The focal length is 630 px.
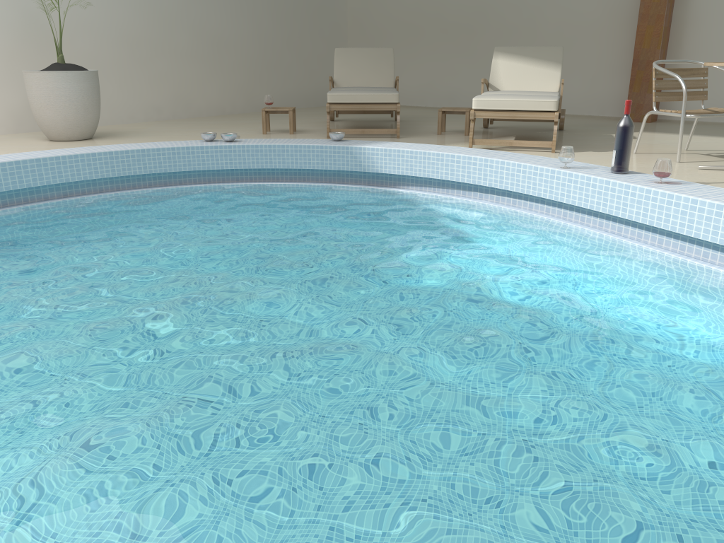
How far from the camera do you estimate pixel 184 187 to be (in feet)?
17.0

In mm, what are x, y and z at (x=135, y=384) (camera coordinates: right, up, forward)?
(-748, -372, 2070)

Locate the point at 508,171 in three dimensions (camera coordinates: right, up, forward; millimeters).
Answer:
(1015, 696, 4361)

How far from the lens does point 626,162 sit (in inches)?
150

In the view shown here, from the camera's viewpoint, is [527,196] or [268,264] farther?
[527,196]

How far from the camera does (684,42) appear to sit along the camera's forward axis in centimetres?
737

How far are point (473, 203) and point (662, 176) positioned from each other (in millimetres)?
1383

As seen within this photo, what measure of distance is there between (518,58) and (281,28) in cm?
412

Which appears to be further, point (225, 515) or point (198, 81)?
point (198, 81)

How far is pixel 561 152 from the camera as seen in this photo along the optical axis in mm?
4001

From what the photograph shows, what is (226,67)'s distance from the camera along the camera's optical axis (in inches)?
338

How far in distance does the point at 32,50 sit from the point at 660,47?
6.96m

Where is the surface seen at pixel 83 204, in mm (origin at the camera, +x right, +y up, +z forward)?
(-2037, 489, 4592)

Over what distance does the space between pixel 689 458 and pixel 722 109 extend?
4160mm

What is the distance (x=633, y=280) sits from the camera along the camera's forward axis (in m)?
3.02

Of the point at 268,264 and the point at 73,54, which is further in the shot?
the point at 73,54

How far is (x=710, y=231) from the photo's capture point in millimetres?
3159

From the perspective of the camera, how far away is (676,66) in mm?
7486

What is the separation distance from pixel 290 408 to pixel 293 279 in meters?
1.18

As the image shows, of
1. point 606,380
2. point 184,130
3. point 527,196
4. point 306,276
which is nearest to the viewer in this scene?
point 606,380

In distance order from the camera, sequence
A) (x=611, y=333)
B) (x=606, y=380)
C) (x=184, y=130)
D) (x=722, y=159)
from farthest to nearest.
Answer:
(x=184, y=130)
(x=722, y=159)
(x=611, y=333)
(x=606, y=380)

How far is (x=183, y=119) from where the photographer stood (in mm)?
8058

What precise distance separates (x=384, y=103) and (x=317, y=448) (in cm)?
488
